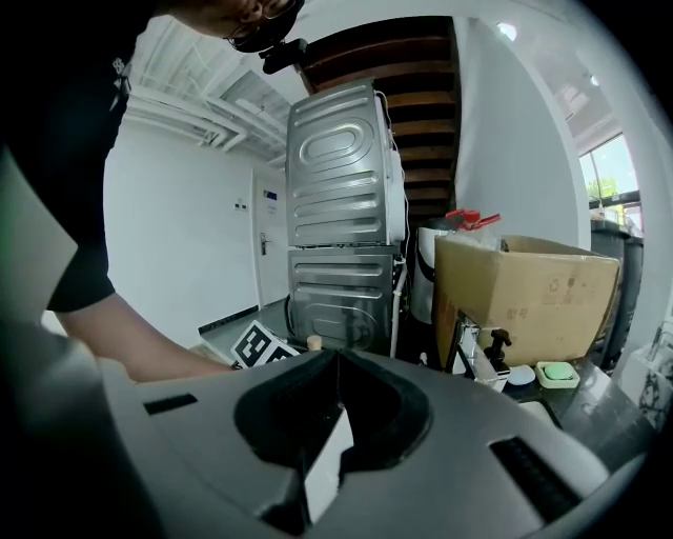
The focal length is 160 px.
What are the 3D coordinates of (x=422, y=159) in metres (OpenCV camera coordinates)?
(0.863, -1.127, 1.330)

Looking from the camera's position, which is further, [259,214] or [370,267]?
[259,214]

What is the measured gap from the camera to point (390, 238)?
23.33 inches

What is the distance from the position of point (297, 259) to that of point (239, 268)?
1627mm

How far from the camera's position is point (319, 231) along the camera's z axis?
67.8cm

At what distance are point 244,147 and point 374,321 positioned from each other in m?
2.696

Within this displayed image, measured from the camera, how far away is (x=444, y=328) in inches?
19.30

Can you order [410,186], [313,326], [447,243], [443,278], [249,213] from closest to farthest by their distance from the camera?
[447,243] < [443,278] < [313,326] < [410,186] < [249,213]

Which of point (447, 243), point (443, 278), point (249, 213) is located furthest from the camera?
point (249, 213)

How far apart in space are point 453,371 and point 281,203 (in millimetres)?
2904

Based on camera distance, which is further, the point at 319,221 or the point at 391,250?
the point at 319,221

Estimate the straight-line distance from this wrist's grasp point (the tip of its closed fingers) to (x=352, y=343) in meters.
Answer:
0.659

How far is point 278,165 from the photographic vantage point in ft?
7.481

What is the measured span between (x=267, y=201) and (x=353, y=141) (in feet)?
7.037

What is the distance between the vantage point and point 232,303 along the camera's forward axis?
184.2 centimetres

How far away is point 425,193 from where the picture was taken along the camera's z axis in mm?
1760

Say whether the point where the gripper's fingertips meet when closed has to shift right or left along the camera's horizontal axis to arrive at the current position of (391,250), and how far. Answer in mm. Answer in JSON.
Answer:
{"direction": "right", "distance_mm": 207}

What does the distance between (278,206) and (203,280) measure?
1619 millimetres

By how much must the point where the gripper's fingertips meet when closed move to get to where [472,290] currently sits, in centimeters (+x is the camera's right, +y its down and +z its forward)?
(32.8, -0.4, 20.5)

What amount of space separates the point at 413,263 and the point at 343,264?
1034 millimetres

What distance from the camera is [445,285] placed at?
514 millimetres

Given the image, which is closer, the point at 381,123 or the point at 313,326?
the point at 381,123

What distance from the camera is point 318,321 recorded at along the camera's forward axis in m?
0.751

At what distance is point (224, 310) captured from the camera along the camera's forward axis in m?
1.732

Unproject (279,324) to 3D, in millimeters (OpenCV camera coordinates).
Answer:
(-715, 674, 1810)

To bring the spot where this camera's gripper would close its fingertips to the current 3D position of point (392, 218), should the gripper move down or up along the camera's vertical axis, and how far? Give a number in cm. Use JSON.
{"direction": "up", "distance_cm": 24.9}

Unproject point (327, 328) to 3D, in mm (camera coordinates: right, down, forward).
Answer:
(-50, 287, 736)
